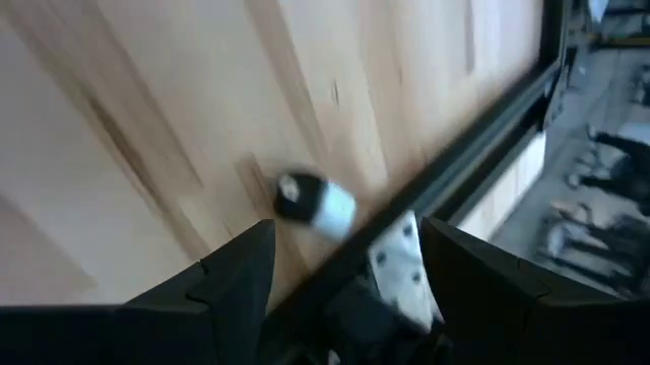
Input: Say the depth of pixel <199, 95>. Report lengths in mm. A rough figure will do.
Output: 145
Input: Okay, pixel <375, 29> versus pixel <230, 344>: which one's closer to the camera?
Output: pixel <230, 344>
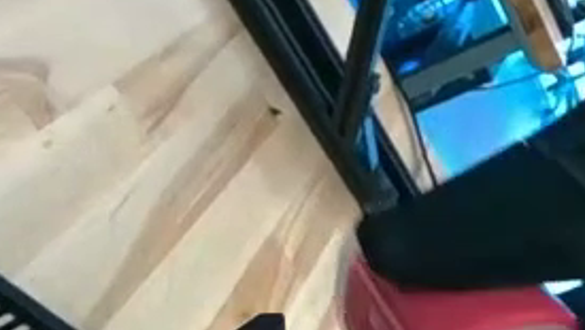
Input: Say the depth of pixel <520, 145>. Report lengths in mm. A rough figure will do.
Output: 113
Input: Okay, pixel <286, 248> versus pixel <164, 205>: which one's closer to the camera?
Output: pixel <164, 205>
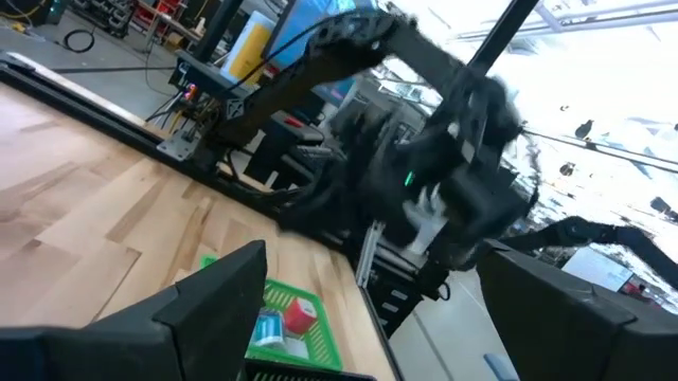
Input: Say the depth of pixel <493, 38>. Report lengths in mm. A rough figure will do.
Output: 667
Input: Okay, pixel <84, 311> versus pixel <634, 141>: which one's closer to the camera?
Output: pixel <84, 311>
